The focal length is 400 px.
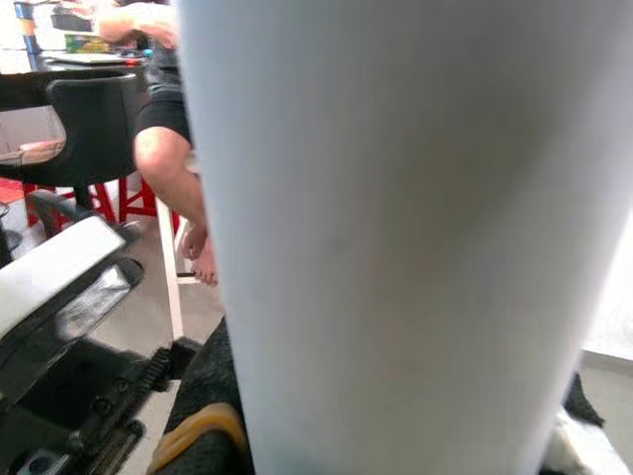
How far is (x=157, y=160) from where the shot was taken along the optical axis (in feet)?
2.97

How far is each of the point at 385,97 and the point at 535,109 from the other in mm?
16

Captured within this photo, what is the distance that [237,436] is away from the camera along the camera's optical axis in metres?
0.06

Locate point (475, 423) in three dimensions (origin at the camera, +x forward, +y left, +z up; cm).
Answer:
(5.7, -2.3, -2.7)

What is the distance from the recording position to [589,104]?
4.2 cm

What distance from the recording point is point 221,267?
64 millimetres

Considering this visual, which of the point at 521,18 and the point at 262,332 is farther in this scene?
the point at 262,332

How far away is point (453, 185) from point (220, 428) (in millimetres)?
50

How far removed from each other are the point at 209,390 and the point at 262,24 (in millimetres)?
55

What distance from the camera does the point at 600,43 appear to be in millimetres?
40

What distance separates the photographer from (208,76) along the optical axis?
5.1cm

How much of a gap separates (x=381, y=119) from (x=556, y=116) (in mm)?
19

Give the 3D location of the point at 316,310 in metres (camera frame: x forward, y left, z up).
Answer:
(0.053, 0.000, -0.010)

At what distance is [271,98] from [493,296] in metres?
0.04

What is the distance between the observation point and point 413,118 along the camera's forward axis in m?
0.04

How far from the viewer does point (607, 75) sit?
41mm

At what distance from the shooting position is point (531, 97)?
4.2cm

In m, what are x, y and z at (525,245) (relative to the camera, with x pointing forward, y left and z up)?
(0.047, -0.025, -0.001)
